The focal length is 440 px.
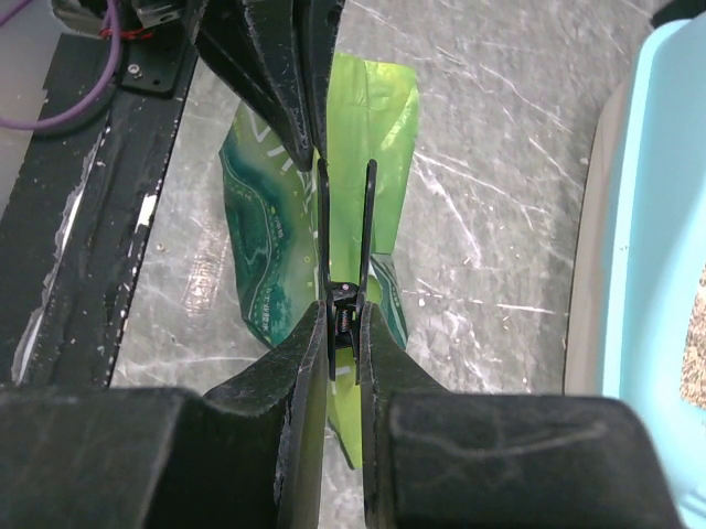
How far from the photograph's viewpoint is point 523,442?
3.1cm

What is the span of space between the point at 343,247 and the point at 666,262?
24.7cm

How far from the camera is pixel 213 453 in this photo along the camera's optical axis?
4.4 cm

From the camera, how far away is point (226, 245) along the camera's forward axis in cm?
39.5

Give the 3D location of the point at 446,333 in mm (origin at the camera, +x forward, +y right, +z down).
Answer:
(407, 80, 67)

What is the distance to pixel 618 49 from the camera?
1.776 ft

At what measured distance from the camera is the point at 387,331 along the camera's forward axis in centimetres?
11.7

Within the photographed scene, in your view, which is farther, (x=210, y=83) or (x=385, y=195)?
(x=210, y=83)

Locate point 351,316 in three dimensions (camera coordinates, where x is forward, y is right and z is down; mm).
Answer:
(153, -3, 19)

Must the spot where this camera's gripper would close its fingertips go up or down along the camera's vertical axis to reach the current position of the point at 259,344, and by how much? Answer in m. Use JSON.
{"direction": "down", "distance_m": 0.053}

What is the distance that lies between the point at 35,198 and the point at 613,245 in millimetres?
494

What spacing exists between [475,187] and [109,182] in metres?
0.355

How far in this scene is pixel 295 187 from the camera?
0.246 meters

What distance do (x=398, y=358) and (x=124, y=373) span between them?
335mm

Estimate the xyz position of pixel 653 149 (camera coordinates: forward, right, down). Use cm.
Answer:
(36.5, 24.9, -9.6)

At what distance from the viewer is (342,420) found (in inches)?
7.98

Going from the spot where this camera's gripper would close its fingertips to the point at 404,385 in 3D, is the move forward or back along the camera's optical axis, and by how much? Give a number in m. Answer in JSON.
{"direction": "back", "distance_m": 0.068}

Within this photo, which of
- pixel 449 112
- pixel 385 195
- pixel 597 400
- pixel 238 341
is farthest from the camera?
pixel 449 112

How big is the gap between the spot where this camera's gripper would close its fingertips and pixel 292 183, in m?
0.120

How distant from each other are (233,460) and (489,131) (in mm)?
483

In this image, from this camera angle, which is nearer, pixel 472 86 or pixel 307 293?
pixel 307 293

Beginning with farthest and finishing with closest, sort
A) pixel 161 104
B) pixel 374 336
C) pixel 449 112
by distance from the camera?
pixel 449 112, pixel 161 104, pixel 374 336

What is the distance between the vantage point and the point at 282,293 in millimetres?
259

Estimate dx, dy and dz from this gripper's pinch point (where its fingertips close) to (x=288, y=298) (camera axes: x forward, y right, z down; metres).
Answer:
(0.106, -0.037, 0.003)

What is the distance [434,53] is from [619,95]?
20.2 centimetres

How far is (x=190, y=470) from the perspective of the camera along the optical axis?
39 mm

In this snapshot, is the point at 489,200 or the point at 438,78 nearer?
the point at 489,200
